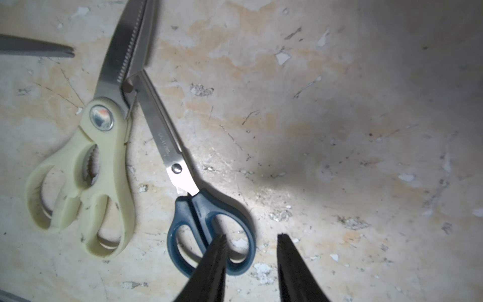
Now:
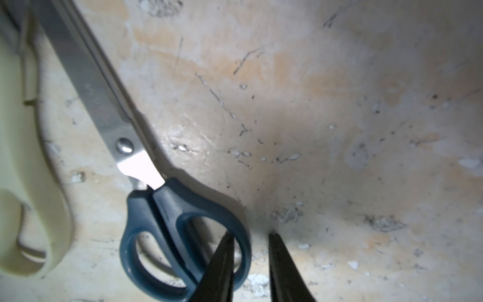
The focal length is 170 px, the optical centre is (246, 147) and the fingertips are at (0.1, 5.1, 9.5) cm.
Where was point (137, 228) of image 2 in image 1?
[180, 221]
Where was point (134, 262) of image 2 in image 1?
[174, 248]
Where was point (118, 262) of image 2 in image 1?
[161, 251]
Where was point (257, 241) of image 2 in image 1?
[260, 236]
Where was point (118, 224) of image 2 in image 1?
[165, 221]
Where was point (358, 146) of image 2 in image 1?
[325, 166]
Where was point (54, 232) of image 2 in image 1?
[127, 225]
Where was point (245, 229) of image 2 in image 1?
[251, 226]
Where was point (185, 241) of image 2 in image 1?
[211, 231]
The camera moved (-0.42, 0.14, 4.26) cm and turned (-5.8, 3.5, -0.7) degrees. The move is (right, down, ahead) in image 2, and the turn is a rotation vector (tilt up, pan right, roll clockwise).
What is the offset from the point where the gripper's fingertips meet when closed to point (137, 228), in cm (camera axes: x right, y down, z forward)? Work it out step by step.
In image 1: (180, 221)
Lens distortion: small
With the camera's turn undone = (180, 221) rotated by (5.8, -3.5, 0.7) degrees = (170, 202)
Shift in x = 170 − 137 = 33 px
Pixels from centre = 170 − 246 = -76 px
Depth = (focal length × move right − pixels from centre × move ahead) ÷ shift = (170 × (-0.42) − (-76) × 4.26) ÷ 33 = (-71.4 − (-323.76)) ÷ 33 = 252.36 ÷ 33 = 7.6 cm
Right of the camera ≈ -5.0 cm
Down from the camera ≈ 3.4 cm
Offset = (right, down, depth) − fingertips = (-5.0, 3.4, 7.6) − (0.1, 5.1, 9.5) = (-5.1, -1.7, -1.9) cm
Between the fingers? no
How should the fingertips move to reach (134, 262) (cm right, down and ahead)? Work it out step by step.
In image 1: (174, 248)
Lens distortion: small
With the camera's turn undone = (174, 248) rotated by (5.8, -3.5, 0.7) degrees = (165, 227)
Shift in y = 227 − 262 = -35 px
Pixels from centre = 227 − 147 = 80 px
Depth = (focal length × move down − pixels from centre × move ahead) ÷ shift = (170 × 0.14 − 80 × 4.26) ÷ (-35) = (23.8 − 340.8) ÷ (-35) = -317 ÷ (-35) = 9.1 cm
Right of the camera ≈ -6.0 cm
Down from the camera ≈ 5.7 cm
Offset = (right, down, depth) − fingertips = (-6.0, 5.7, 9.1) − (0.1, 5.1, 9.5) = (-6.1, 0.6, -0.4) cm
Between the fingers? no
